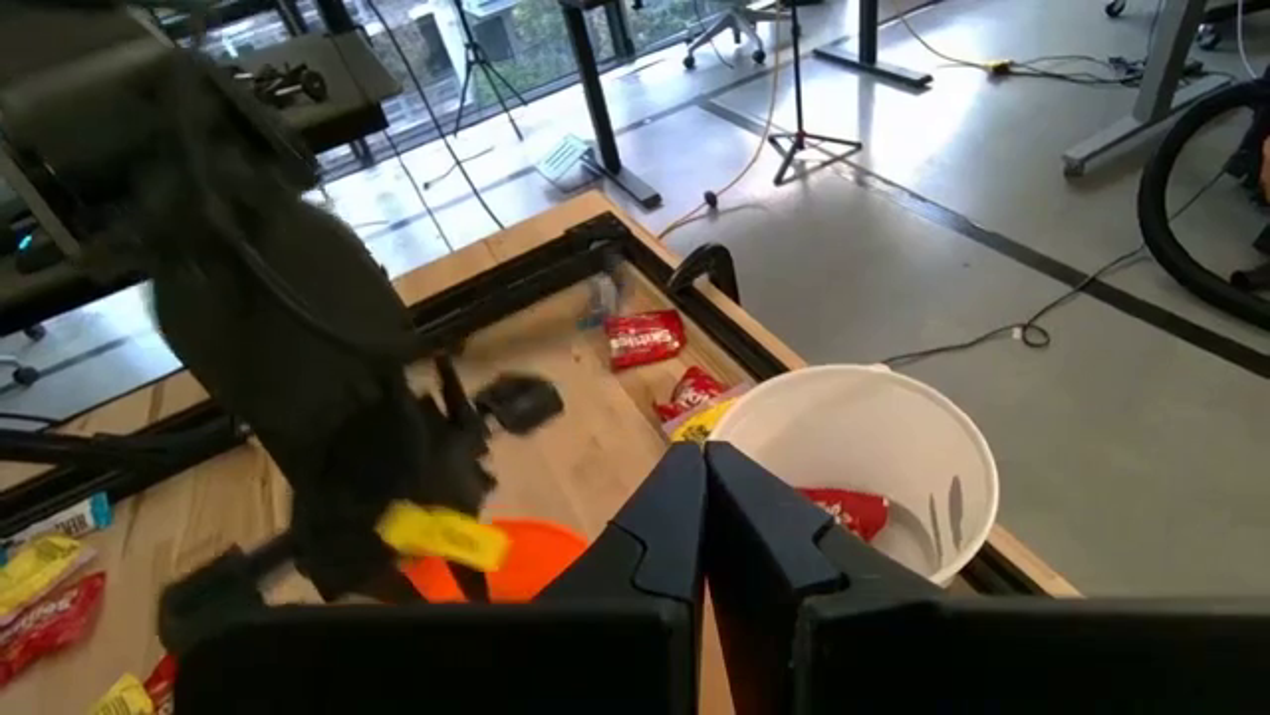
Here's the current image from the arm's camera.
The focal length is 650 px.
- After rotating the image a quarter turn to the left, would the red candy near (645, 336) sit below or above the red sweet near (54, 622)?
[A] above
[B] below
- [A]
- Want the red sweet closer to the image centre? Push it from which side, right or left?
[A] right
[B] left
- [B]
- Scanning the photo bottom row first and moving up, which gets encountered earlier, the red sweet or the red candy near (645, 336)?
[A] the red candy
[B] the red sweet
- [B]
